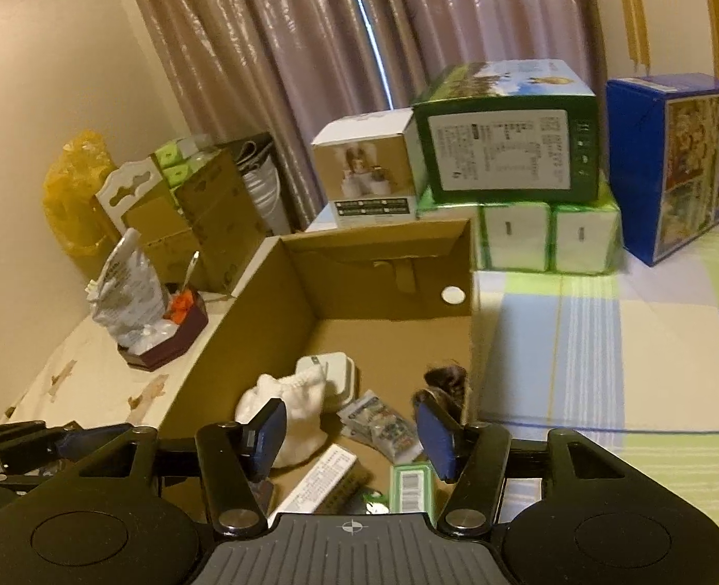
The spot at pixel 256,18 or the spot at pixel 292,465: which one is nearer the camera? spot at pixel 292,465
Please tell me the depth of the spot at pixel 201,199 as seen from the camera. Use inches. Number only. 44.6
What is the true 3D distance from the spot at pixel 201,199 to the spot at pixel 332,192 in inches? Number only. 30.4
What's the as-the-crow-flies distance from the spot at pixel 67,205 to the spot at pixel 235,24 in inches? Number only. 38.5
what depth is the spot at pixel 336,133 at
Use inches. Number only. 19.7
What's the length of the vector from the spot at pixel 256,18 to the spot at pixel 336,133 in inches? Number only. 47.9
